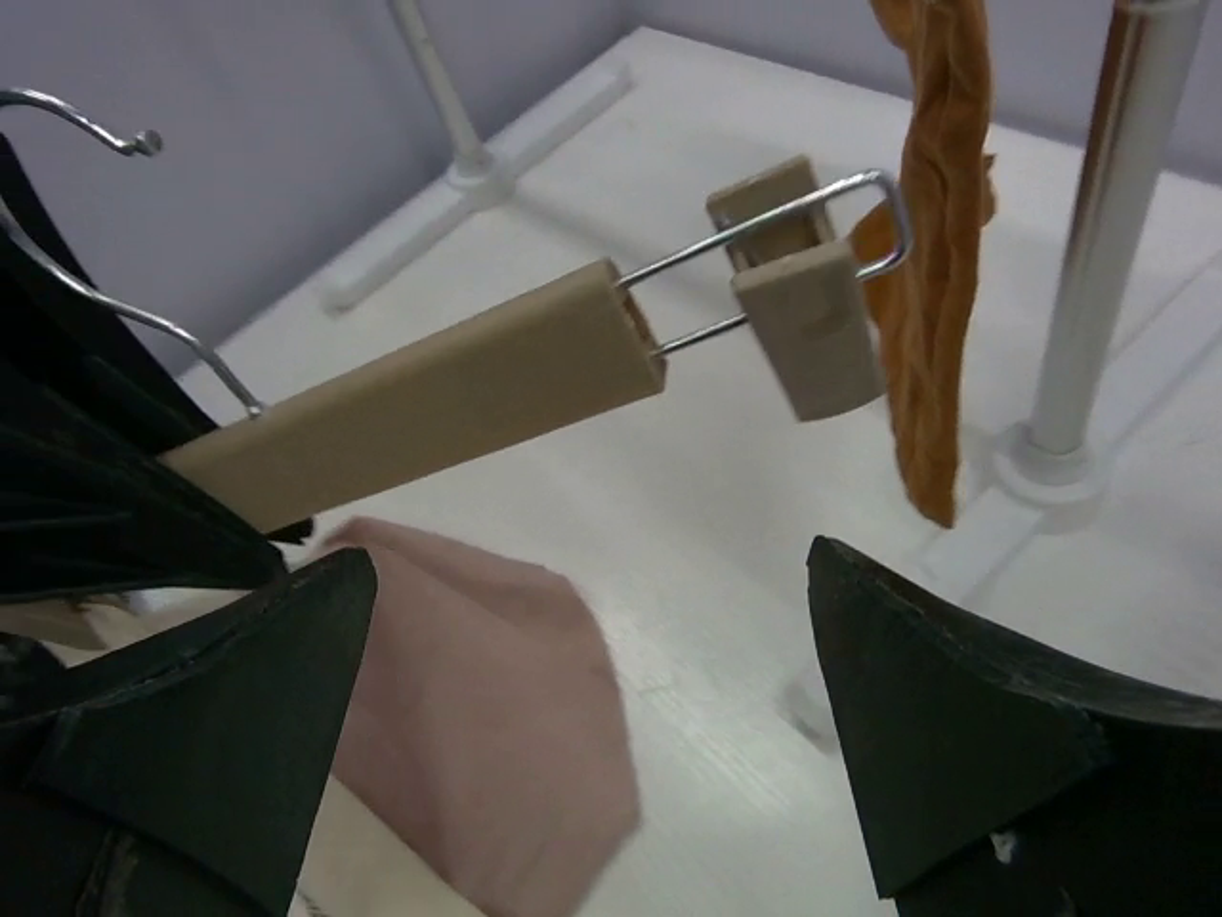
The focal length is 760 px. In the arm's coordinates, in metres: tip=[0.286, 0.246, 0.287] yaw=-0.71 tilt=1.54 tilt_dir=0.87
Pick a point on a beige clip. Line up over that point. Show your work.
Beige clip: at (804, 300)
Spot straight below the gripper: (736, 844)
Offset right in the image ≈ 0.049 m
Offset up in the image ≈ 0.034 m
Image right, in the arm's axes = (cos(yaw), sin(yaw)) = (cos(-0.71), sin(-0.71)) = (0.758, -0.652)
Image up, in the arm's axes = (-sin(yaw), cos(yaw)) = (0.652, 0.758)
Move = offset right × image right + offset up × image up = 0.049 × (0.758, -0.652) + 0.034 × (0.652, 0.758) = (0.059, -0.006) m
Goal = tip + move = (0.286, 0.246) + (0.059, -0.006) = (0.345, 0.240) m
Length of the move = √(0.059² + (-0.006)²) = 0.059 m
Already lined up (within 0.02 m)? 0.059 ≥ 0.02, so no
